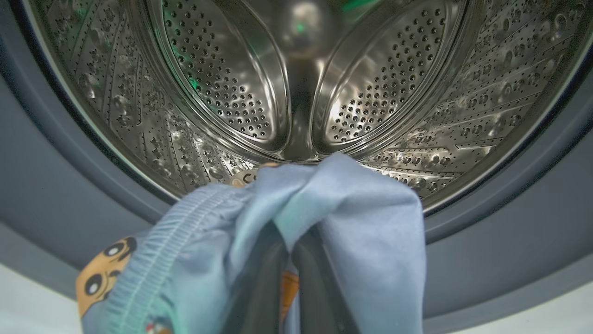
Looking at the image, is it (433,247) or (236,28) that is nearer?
(433,247)

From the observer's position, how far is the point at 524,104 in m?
0.24

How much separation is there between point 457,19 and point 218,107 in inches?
16.77

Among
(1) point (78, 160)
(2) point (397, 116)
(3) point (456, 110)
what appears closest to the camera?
(1) point (78, 160)

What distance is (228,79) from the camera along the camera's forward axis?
0.41 meters

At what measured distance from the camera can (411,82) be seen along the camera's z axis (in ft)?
1.28

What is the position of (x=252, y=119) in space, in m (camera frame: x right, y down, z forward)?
(-0.086, -0.083, 0.446)

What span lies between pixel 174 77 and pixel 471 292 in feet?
1.57

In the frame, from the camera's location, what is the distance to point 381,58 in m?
0.37

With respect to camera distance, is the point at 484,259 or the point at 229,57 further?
the point at 229,57

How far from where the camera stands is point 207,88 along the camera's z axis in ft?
1.35

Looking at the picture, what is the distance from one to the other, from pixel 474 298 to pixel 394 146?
1.055 ft

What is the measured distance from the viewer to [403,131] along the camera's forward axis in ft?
1.36

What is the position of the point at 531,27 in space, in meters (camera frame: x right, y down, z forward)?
(0.273, -0.155, 0.239)

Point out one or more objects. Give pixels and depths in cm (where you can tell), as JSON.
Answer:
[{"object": "grey seal", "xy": [46, 185]}, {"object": "steel drum", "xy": [296, 93], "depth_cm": 40.1}, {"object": "light-blue clothes", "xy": [362, 223]}]

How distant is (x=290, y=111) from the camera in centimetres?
42.1

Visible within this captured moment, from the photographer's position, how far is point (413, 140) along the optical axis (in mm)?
385

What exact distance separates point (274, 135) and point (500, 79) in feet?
1.17
